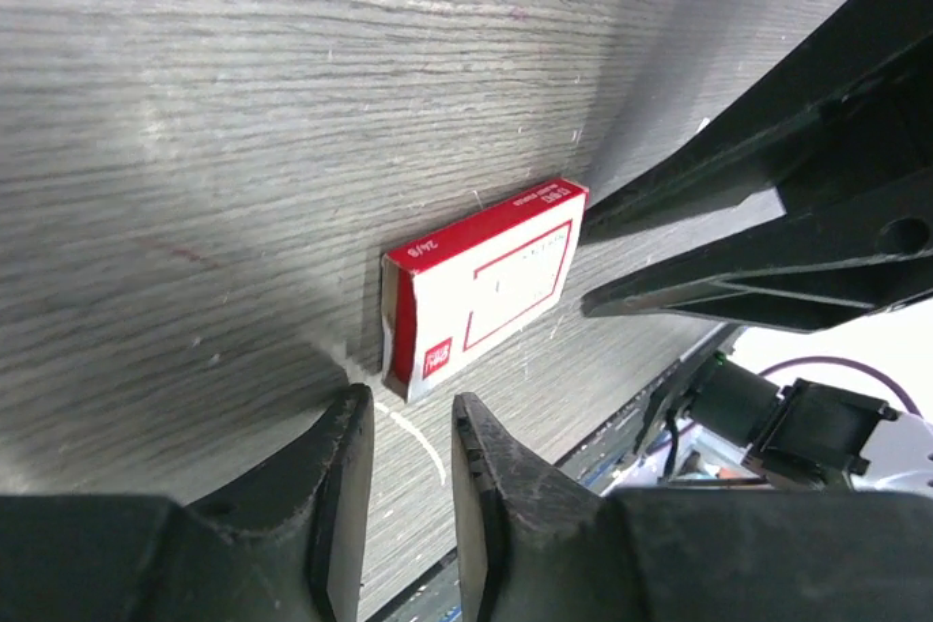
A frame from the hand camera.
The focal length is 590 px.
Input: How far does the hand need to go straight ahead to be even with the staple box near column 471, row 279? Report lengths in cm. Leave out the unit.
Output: 1.8
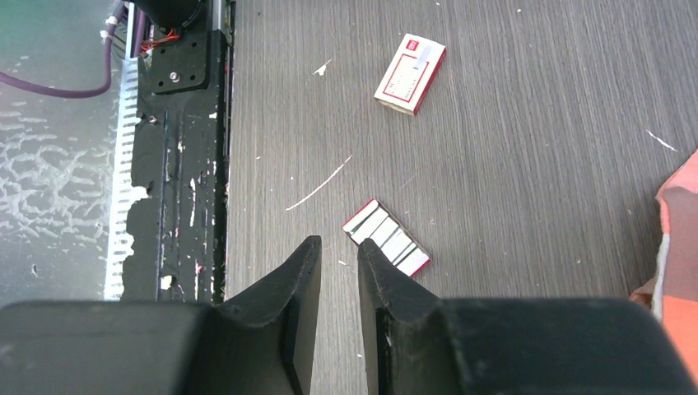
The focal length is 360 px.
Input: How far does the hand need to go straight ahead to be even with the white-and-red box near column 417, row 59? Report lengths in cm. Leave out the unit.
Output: 22.1
